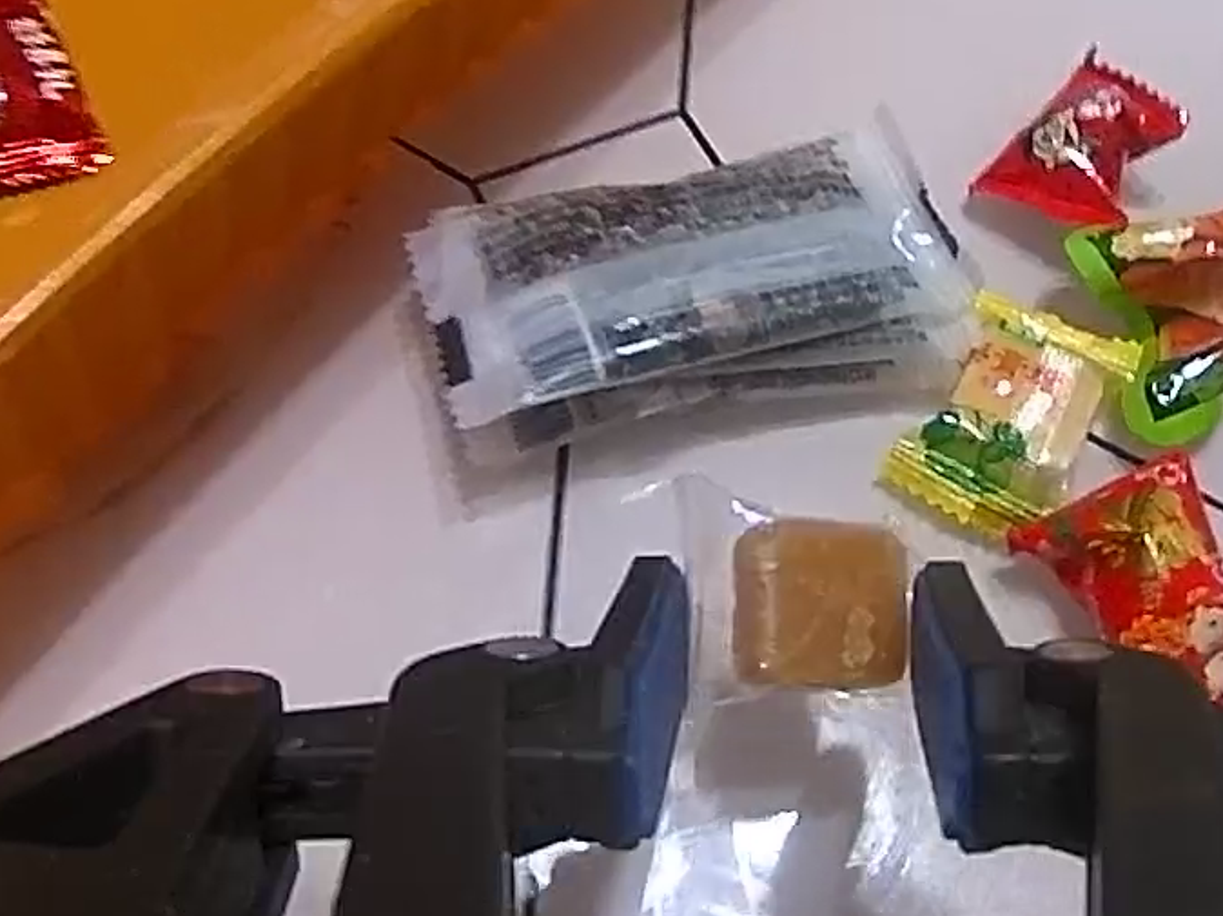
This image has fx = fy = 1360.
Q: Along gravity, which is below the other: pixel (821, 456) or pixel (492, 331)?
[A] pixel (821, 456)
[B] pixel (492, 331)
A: [A]
